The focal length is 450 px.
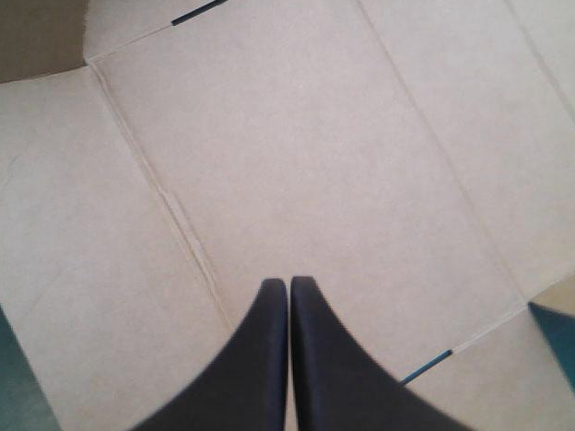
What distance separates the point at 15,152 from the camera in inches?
11.11

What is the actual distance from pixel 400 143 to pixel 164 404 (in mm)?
222

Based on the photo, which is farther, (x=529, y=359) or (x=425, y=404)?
(x=529, y=359)

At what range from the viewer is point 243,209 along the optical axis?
0.29m

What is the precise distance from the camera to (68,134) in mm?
286

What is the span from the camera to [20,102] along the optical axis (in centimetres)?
28.5

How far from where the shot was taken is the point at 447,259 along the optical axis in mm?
305

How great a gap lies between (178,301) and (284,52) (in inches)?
6.94

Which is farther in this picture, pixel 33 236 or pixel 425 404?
pixel 33 236

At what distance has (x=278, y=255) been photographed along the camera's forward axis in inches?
11.61

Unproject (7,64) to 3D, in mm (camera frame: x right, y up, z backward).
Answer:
(-167, 90, -269)

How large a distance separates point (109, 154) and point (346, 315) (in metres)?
0.18

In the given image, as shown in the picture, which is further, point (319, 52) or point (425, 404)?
point (319, 52)

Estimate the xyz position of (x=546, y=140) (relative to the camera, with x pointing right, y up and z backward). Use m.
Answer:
(0.178, 0.052, -0.315)

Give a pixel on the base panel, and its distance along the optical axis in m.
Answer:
[316, 159], 0.300 m

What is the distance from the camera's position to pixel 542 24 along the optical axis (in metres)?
0.32

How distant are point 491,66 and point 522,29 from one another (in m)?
0.04

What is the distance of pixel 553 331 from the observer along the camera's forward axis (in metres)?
0.30
